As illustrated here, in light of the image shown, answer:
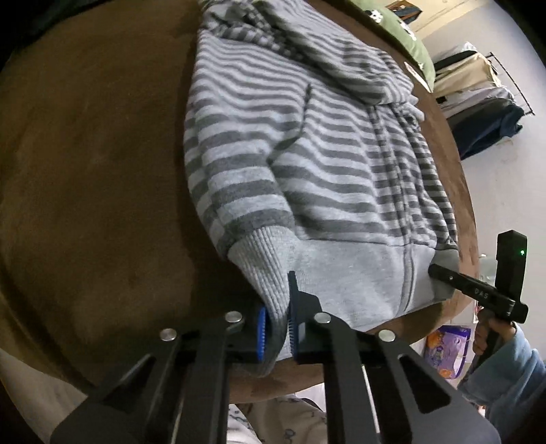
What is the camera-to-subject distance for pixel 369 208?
169 millimetres

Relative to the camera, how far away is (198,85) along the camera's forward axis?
0.402 feet

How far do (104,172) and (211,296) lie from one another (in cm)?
10.7

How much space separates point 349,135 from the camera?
19.3 cm

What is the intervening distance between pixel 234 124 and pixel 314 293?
0.399 feet

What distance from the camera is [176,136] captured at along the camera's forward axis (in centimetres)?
12.7

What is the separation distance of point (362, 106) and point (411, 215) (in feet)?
0.497

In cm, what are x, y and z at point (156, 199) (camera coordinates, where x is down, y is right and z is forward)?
(-1.6, -7.3, 11.4)

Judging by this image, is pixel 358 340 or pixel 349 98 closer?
pixel 358 340

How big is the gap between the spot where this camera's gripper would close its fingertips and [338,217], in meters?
0.065

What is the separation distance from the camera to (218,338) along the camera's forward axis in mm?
66

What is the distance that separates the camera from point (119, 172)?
106 mm

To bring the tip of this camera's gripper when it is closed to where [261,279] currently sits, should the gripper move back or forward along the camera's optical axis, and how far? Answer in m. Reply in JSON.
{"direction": "back", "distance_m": 0.035}

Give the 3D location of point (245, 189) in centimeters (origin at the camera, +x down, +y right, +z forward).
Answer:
(-1.9, -1.5, 10.6)

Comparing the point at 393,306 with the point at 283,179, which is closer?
the point at 283,179

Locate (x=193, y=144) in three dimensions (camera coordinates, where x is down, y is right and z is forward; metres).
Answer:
(-0.049, -0.049, 0.114)

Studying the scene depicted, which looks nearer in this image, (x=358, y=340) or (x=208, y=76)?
(x=358, y=340)

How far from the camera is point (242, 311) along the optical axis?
0.088 meters

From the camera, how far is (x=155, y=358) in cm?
5.3

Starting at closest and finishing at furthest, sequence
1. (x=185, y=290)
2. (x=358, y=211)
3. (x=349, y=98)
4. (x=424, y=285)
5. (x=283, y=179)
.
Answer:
(x=185, y=290)
(x=283, y=179)
(x=358, y=211)
(x=424, y=285)
(x=349, y=98)

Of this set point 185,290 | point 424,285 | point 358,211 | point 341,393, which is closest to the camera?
point 341,393

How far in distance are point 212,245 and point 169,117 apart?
0.332 ft

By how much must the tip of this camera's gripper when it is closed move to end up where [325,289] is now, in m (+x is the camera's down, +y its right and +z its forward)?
(0.009, 0.035, 0.006)

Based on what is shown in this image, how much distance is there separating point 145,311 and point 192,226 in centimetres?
6.0

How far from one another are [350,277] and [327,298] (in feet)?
0.086

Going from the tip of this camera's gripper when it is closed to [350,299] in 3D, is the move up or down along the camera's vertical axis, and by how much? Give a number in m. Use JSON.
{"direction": "down", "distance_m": 0.020}

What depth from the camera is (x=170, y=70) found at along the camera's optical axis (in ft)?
0.442
